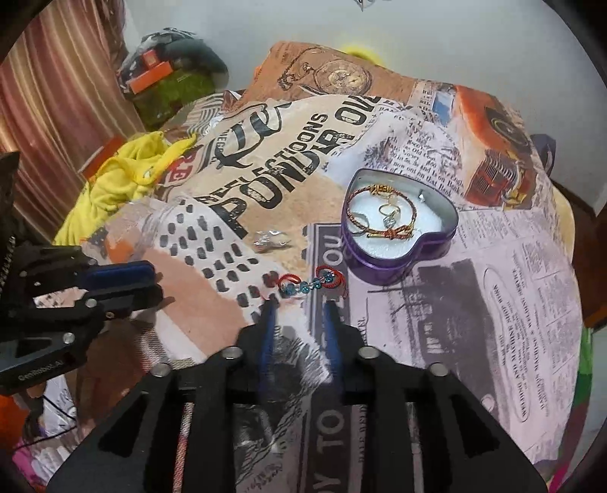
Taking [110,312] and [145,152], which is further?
[145,152]

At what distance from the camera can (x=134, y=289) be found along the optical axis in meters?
0.113

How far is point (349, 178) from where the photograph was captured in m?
0.225

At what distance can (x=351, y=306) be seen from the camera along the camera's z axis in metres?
0.161

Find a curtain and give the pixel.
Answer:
(45, 94)

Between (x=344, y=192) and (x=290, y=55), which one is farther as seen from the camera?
(x=290, y=55)

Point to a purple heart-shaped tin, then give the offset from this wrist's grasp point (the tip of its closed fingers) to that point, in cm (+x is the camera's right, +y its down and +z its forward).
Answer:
(394,261), offset (6.4, -2.9, 1.6)

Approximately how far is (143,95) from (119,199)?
47.03 inches

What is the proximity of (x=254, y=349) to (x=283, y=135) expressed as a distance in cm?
27.4

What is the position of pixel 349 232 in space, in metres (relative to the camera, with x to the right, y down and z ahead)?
(0.037, -0.013, 0.162)

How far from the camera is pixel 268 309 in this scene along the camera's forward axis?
0.369ft

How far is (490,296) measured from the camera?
13.6 centimetres

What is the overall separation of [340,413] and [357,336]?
66mm

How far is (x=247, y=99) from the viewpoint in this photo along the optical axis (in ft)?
1.519

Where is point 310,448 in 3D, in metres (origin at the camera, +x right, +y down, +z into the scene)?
(0.008, 0.112, 0.098)

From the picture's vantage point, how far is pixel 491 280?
0.472ft

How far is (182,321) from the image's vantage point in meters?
0.131

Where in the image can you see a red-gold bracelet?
(383,227)

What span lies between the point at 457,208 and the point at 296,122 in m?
0.227

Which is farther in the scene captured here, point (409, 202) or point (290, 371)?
point (409, 202)
